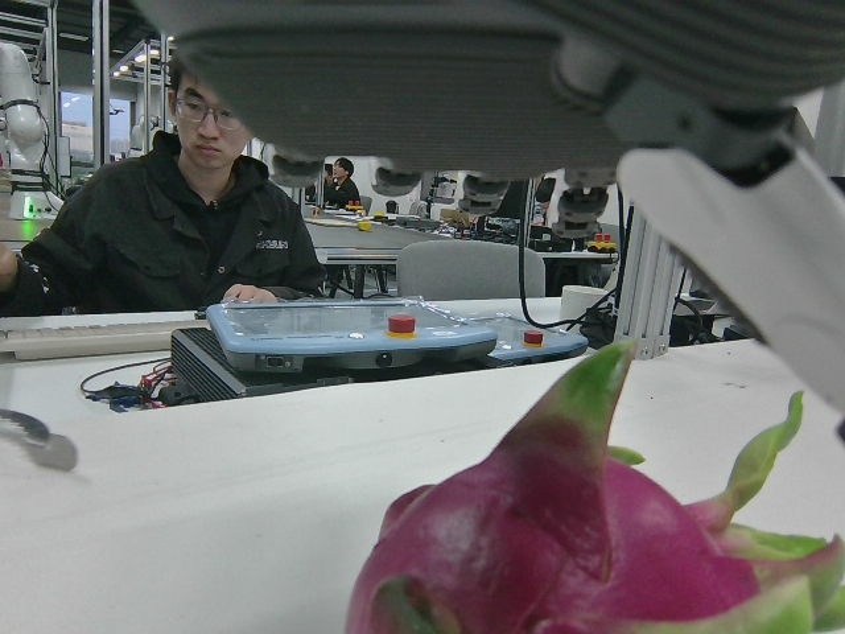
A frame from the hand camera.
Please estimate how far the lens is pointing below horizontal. 13°
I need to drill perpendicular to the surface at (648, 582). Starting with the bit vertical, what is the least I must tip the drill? 29°
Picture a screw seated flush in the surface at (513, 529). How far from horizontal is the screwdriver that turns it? 35°
